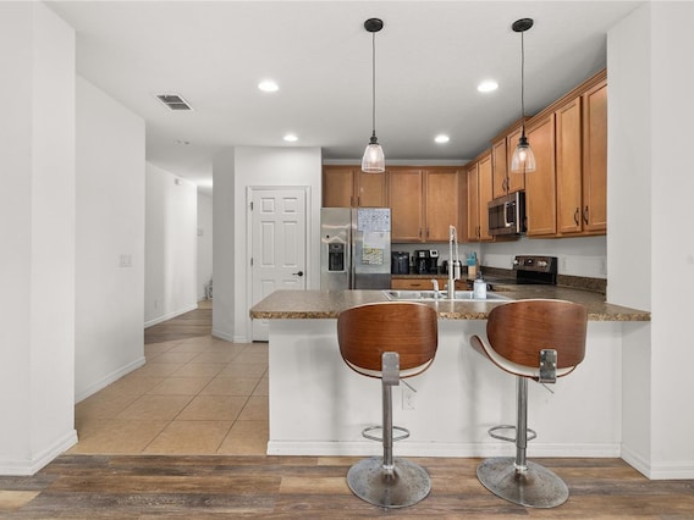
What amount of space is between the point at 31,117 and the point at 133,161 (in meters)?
1.91

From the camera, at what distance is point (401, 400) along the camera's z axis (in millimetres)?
2395

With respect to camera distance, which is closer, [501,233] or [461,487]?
[461,487]

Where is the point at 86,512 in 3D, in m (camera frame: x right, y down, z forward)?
(-1.23, 1.19, 1.85)

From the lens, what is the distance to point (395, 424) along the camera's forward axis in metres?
2.40

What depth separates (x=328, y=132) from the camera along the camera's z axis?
14.8 ft

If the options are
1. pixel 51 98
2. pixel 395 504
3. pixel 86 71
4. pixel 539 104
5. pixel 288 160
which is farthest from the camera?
pixel 288 160

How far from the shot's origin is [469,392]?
94.5 inches

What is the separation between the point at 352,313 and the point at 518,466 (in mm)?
1284

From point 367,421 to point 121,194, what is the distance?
311cm

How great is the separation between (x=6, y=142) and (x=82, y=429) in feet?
6.16

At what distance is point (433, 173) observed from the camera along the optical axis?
550cm

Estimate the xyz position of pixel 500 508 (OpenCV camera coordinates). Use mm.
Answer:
(730, 1187, 1905)

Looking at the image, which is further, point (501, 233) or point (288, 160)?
point (288, 160)

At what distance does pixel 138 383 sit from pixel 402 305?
2.97 metres

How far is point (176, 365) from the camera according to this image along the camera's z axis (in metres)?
4.24

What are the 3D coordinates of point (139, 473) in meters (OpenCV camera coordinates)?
(-1.15, 1.18, 2.18)

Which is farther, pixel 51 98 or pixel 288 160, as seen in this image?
pixel 288 160

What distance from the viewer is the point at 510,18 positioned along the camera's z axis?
239 cm

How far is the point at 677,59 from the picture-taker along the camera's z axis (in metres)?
2.16

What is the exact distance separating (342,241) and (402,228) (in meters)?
0.98

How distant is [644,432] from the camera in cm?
222

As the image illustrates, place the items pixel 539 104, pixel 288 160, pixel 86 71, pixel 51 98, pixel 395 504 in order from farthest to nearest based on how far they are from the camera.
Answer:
pixel 288 160 > pixel 539 104 > pixel 86 71 > pixel 51 98 > pixel 395 504
